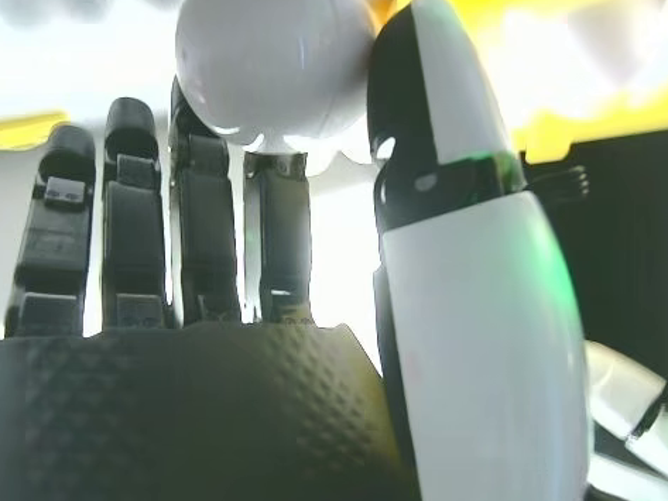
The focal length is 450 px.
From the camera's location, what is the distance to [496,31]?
0.148 metres

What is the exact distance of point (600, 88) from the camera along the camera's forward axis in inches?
5.42

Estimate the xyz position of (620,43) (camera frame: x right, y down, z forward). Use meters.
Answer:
(0.077, -0.056, 0.128)

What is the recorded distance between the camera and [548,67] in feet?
0.462

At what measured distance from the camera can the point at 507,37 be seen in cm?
14.5

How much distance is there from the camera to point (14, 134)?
23.7 centimetres

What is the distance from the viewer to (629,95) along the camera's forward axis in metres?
0.140

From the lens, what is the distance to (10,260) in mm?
301

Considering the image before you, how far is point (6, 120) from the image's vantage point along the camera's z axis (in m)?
0.231

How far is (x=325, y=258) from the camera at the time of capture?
43.9 centimetres
